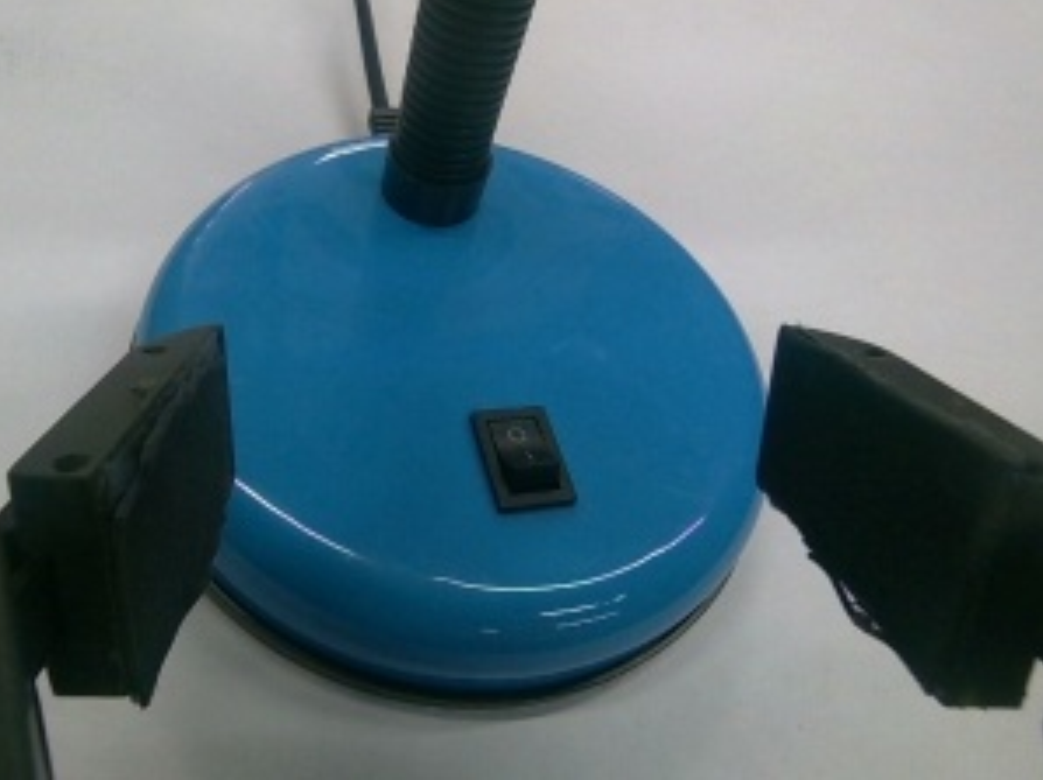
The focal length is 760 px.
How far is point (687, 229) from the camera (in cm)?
23.6
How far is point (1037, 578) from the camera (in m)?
0.068
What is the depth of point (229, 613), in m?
0.142
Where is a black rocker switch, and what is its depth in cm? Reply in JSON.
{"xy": [523, 459], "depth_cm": 14.2}
